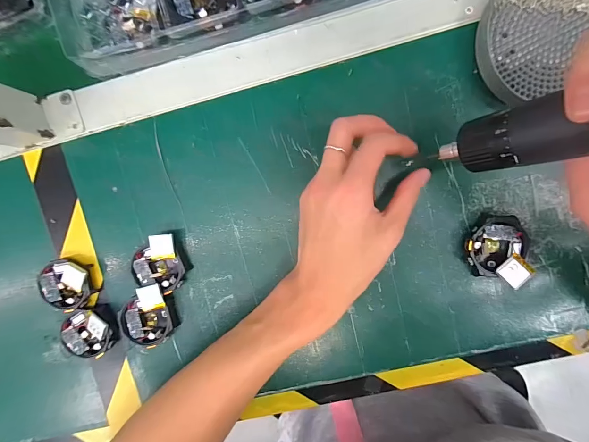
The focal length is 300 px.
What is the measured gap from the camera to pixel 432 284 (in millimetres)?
271

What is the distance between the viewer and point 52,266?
0.943 ft

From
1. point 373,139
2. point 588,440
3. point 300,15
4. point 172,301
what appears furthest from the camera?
point 588,440

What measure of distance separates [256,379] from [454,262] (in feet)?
0.64

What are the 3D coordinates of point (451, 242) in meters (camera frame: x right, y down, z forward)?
(0.138, 0.019, 0.268)

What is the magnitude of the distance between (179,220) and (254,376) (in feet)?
0.50

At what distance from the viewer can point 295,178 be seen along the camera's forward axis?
271mm

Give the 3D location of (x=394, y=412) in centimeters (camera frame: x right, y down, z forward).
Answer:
(13.6, 26.1, 41.6)

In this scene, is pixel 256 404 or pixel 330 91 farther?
pixel 256 404

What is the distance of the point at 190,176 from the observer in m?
0.28

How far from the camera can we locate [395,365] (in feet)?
0.92

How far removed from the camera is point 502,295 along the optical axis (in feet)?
0.88

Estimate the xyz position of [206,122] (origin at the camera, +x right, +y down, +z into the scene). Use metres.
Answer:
(-0.079, -0.089, 0.272)

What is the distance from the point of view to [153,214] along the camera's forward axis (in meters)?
0.28

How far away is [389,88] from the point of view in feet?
0.85

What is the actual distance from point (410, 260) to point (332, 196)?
110 mm

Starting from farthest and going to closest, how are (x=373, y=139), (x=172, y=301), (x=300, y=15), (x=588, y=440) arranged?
(x=588, y=440) → (x=172, y=301) → (x=300, y=15) → (x=373, y=139)

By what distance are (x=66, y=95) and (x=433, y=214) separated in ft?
1.13

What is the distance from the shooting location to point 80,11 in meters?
0.25

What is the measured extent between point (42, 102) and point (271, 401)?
34.8cm

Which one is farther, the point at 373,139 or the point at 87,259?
the point at 87,259

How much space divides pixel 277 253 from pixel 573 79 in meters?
0.22
